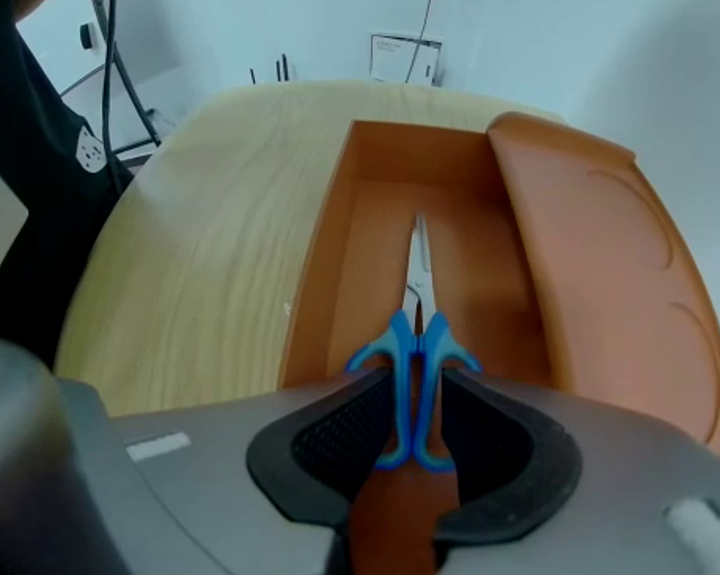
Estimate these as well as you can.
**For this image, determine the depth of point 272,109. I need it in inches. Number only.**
10.0

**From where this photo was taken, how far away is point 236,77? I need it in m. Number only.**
0.864

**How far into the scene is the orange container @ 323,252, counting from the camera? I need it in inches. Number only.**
4.5

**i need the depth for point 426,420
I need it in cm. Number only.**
10.2

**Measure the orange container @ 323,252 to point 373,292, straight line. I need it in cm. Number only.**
4.7

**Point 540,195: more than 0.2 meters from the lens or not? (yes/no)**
no

